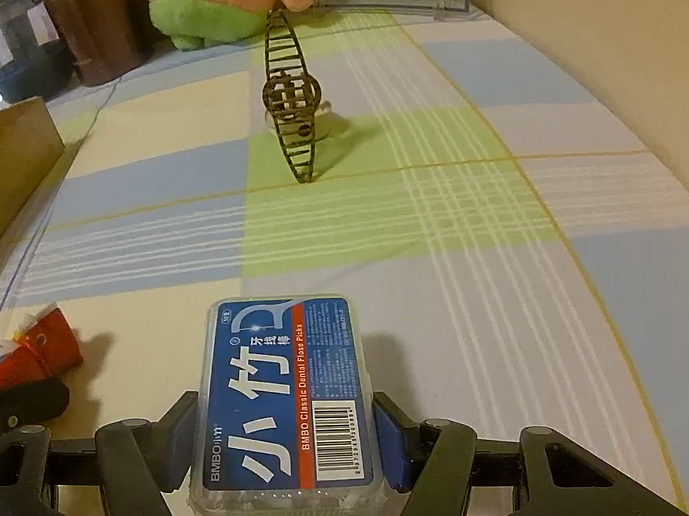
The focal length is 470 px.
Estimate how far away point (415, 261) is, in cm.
22.4
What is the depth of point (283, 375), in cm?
13.1
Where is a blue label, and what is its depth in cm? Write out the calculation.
Pixel: (284, 411)
Edge pixels: (209, 396), (361, 391)
Span in pixels = sqrt((361 - 209)^2 + (396 - 391)^2) = 152 px
Physical span: about 4.2 cm
Distance = focal length * physical span / span in pixels = 470 * 4.2 / 152 = 13.0 cm
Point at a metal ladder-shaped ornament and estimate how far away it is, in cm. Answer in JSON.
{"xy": [291, 92], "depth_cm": 28.2}
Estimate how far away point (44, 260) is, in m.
0.30
